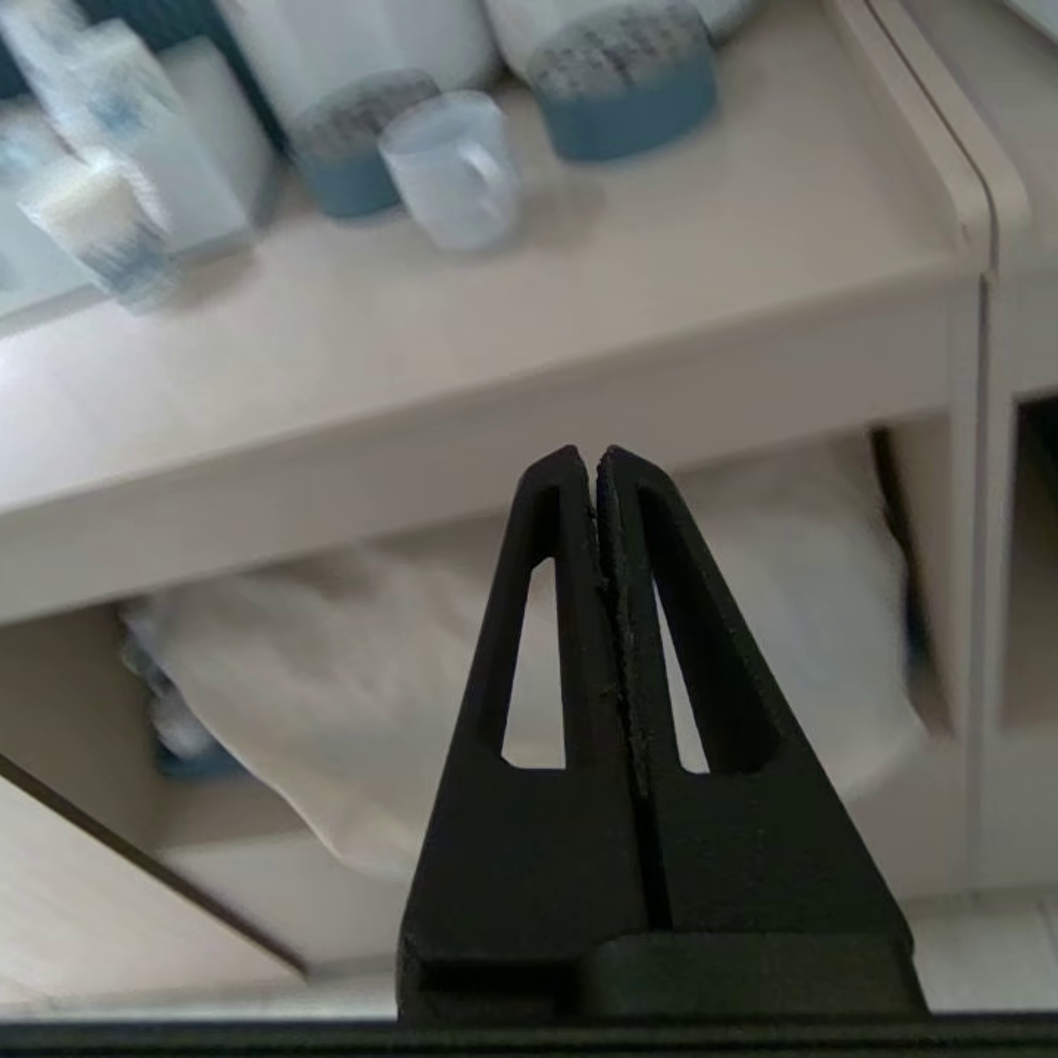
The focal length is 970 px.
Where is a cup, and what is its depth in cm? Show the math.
Pixel: (447, 156)
Endpoints: (428, 102), (494, 246)
Size in pixels = √((494 - 428)² + (246 - 102)²) = 158 px
Real size ≈ 9.7 cm
Distance = focal length × real size / size in pixels = 970 × 9.7 / 158 = 59.6 cm
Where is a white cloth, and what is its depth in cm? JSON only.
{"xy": [316, 644], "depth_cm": 91.7}
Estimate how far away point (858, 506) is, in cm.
79.5
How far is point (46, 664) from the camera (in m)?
0.927
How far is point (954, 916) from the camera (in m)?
1.088
